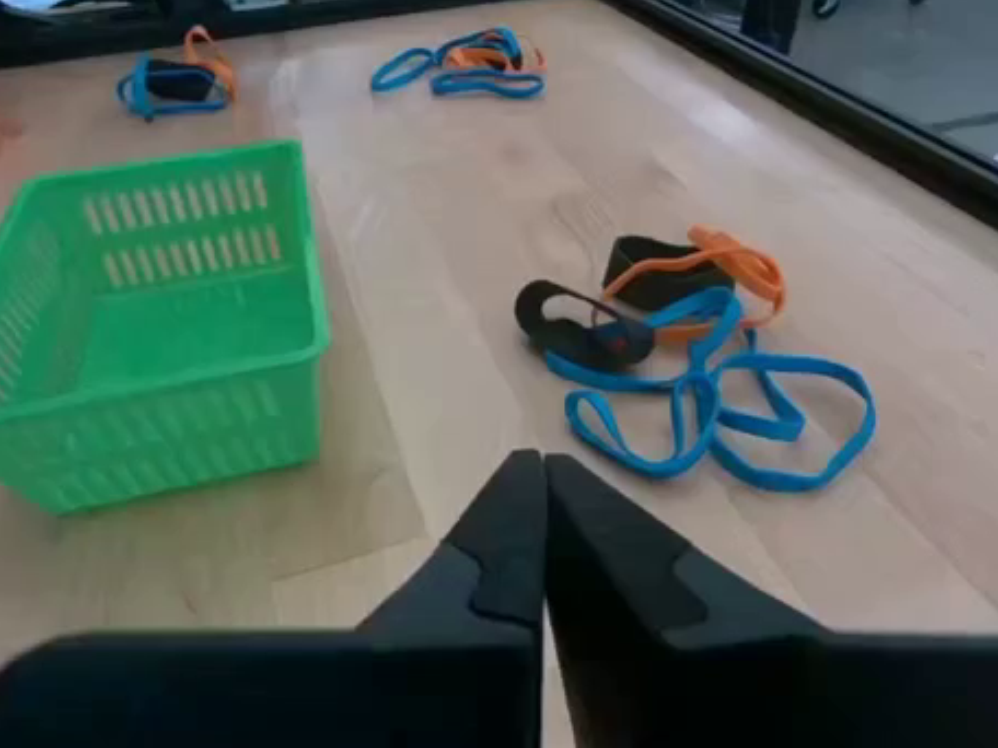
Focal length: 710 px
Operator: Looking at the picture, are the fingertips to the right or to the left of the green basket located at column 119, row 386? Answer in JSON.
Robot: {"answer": "right"}
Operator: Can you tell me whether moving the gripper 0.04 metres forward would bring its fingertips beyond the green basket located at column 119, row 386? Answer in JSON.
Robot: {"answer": false}
